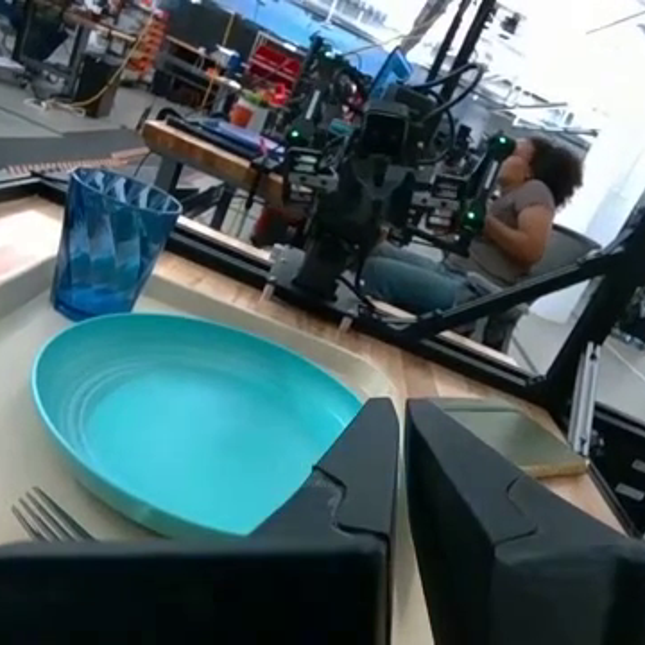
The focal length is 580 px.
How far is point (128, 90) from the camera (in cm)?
477.6
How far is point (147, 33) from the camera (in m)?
4.57
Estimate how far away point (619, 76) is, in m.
4.37
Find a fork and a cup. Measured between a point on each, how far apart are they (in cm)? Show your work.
Fork: pixel (47, 522), depth ~ 28.7 cm
Cup: pixel (119, 217), depth ~ 43.3 cm
Gap across the image ~ 18.1 cm
Depth gap = 43.3 - 28.7 = 14.6 cm
Distance = sqrt(gap across the image**2 + depth gap**2) = sqrt(18.1**2 + 14.6**2) = 23.3 cm
